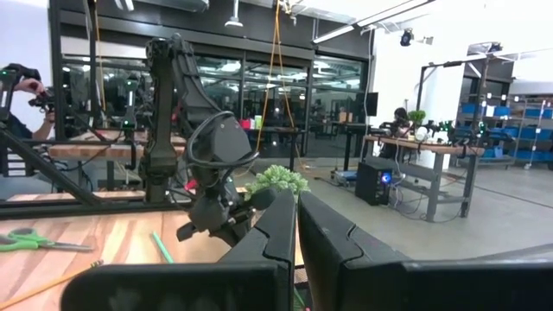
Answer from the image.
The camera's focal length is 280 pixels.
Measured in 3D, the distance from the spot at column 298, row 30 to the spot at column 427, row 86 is 2.4 m.
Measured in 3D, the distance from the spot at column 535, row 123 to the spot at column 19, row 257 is 7.1 m.
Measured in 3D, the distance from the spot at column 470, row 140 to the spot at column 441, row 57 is 2.4 m.
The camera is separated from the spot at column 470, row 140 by 3.1 m.
